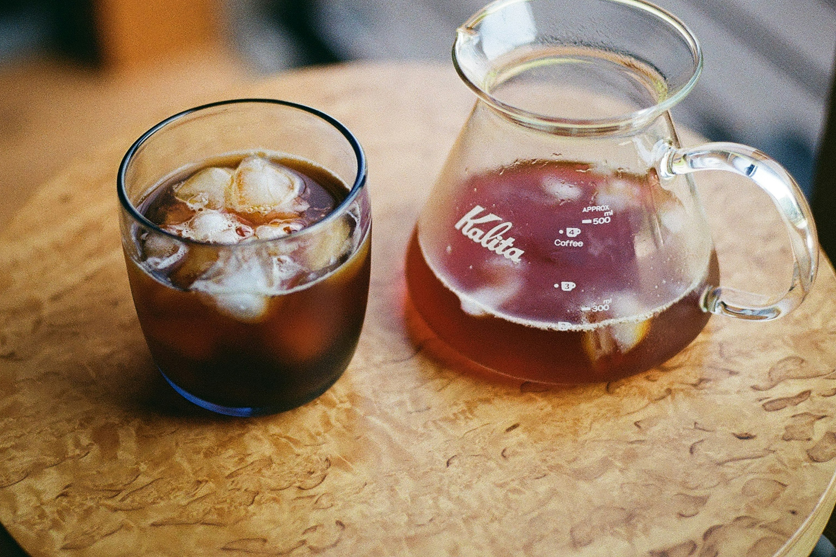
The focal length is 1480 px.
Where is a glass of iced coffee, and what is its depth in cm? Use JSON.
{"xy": [247, 251], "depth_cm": 49.0}
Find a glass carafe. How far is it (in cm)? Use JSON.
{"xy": [581, 197], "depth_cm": 53.0}
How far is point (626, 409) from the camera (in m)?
0.542
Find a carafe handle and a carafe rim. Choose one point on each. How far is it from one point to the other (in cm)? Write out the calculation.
Carafe handle: pixel (785, 208), depth ≈ 50.5 cm
Carafe rim: pixel (564, 123), depth ≈ 50.0 cm
Difference in the image plane ≈ 8.1 cm
Depth difference = 50.5 - 50.0 = 0.5 cm
Straight-line distance = sqrt(difference in the image plane^2 + depth difference^2) = sqrt(8.1^2 + 0.5^2) = 8.1 cm
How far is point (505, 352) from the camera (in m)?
0.537
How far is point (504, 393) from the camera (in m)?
0.550
